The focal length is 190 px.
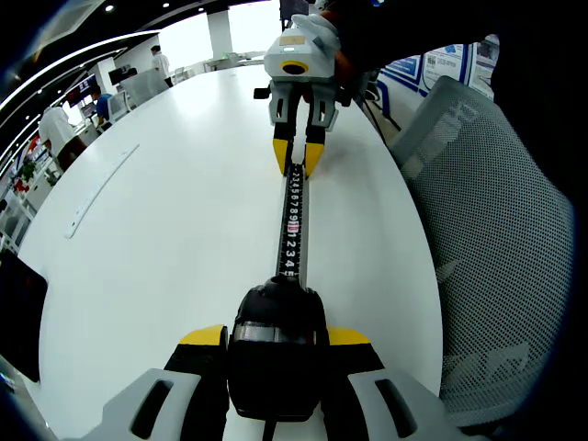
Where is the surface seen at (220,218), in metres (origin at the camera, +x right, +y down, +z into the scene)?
(-0.073, -0.016, 0.218)

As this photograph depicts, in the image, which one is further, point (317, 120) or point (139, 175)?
point (139, 175)

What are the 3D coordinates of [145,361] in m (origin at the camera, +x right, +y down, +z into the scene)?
(-0.136, 0.127, 0.123)

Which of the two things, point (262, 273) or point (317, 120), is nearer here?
point (262, 273)

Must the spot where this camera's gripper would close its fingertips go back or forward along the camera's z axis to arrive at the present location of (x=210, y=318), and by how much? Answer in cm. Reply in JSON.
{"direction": "forward", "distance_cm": 3.9}

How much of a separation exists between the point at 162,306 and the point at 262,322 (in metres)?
0.141

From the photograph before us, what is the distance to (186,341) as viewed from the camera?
8.1 cm

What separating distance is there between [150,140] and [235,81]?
58.1 centimetres

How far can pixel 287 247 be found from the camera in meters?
0.191

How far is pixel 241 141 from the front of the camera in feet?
1.047

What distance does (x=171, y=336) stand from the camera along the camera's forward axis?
142 millimetres

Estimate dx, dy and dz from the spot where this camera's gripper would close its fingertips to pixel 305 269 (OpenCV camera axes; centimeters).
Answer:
(1.6, -2.4, 6.3)

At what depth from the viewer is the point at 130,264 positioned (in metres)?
0.186

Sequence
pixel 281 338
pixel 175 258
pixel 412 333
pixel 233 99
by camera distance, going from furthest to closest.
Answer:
pixel 233 99
pixel 175 258
pixel 412 333
pixel 281 338

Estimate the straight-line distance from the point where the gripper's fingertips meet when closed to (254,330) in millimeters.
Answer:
43

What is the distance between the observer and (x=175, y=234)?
208 mm

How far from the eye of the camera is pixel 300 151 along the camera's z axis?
0.288 meters

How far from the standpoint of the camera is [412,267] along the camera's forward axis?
0.172 meters

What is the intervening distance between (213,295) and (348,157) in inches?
10.48

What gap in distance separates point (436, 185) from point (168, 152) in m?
0.485

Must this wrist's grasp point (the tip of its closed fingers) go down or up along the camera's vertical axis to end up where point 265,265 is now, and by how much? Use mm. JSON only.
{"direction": "up", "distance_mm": 27}

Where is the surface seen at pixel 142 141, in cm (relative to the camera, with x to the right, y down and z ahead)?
(-40.0, -25.8, 40.1)

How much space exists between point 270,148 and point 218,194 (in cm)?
12.2

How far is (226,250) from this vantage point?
19.4 centimetres

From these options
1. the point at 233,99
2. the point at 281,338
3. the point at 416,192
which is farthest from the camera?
the point at 233,99

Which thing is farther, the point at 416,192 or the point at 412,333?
the point at 416,192

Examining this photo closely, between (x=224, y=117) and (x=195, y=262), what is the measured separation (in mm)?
387
